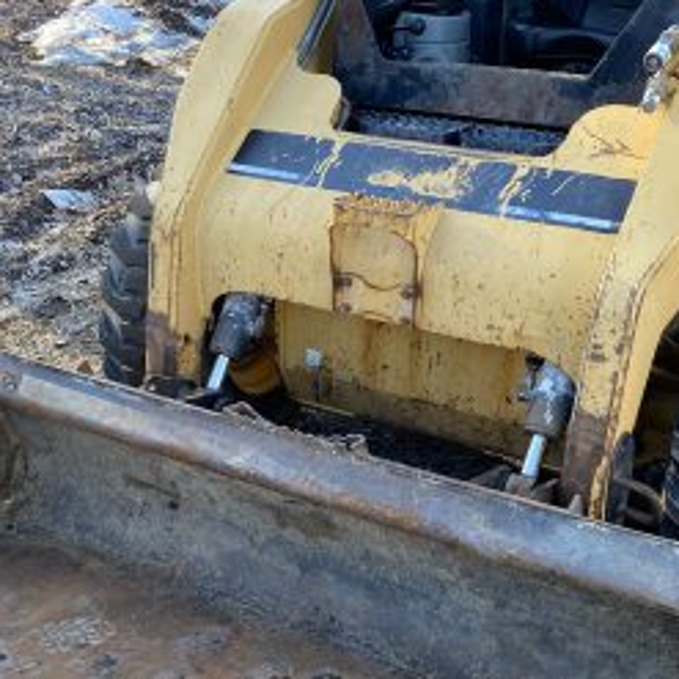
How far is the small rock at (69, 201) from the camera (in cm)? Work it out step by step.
Edge pixels: (43, 196), (98, 204)
True span ≈ 29.7 cm
Span in the image = √((98 − 43)² + (204 − 196)²) = 56 px
Focal length ≈ 1250 px
Distance = focal length × true span / span in the image = 1250 × 29.7 / 56 = 662.9 cm
